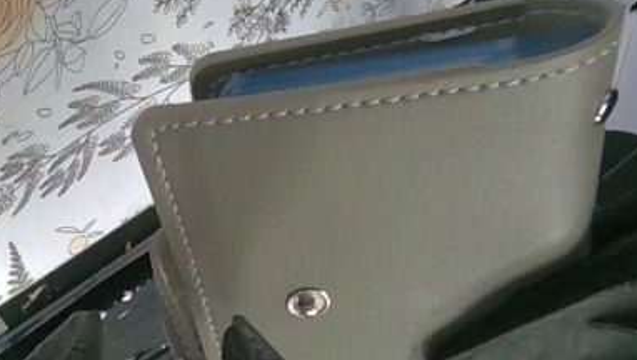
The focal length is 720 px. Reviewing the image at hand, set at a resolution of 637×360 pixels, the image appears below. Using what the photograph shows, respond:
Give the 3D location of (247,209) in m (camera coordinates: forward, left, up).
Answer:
(0.134, 0.013, -0.005)

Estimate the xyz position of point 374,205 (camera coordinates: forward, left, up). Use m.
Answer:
(0.137, -0.010, -0.005)

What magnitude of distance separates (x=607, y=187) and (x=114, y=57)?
0.526 ft

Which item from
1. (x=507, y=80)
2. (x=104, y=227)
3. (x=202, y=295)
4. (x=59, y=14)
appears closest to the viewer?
(x=507, y=80)

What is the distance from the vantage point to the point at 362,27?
12.9cm

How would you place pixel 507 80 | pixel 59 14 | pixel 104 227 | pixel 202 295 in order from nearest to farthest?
1. pixel 507 80
2. pixel 202 295
3. pixel 59 14
4. pixel 104 227

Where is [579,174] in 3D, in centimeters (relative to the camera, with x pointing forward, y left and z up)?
(13.8, -4.5, 0.1)

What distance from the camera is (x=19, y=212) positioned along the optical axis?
0.24 meters

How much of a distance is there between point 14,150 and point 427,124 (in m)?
0.15

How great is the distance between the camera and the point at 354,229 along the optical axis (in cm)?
14.1

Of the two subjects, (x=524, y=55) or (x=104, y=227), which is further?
(x=104, y=227)

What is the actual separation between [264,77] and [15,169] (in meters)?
0.14

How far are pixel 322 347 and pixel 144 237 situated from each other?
156 mm

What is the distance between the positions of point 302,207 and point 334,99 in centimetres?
2.4

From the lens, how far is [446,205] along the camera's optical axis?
139 millimetres

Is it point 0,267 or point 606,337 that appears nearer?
point 606,337

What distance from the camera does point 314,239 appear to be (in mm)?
141

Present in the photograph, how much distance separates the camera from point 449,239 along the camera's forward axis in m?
0.14

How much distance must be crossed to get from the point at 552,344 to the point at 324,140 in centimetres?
7.3

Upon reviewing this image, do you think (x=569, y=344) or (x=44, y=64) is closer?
(x=569, y=344)

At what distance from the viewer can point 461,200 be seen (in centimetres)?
13.9

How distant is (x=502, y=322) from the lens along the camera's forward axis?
6.27 inches

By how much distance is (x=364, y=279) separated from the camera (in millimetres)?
150
